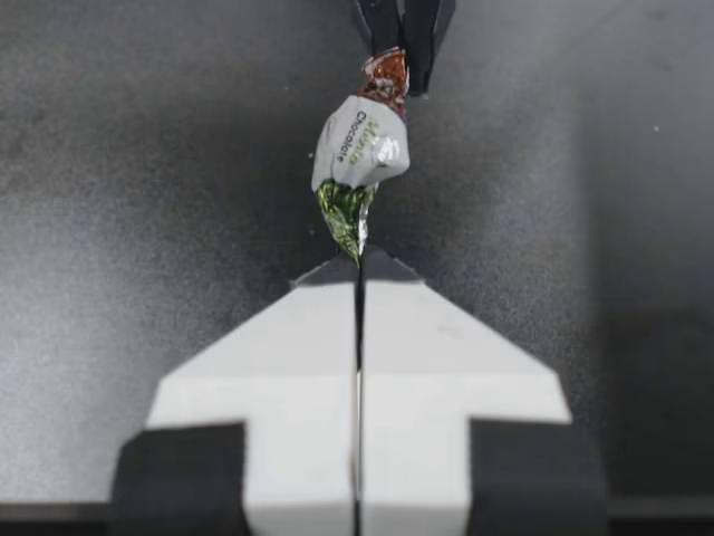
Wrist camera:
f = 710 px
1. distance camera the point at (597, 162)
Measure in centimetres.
approximately 42.0 centimetres
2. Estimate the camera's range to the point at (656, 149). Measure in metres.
approximately 0.425 metres
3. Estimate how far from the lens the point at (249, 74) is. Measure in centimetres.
approximately 43.8 centimetres
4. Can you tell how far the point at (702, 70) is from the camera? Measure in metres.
approximately 0.452 metres
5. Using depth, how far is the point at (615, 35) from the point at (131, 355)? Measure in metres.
approximately 0.360 metres
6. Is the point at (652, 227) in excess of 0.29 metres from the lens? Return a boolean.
true
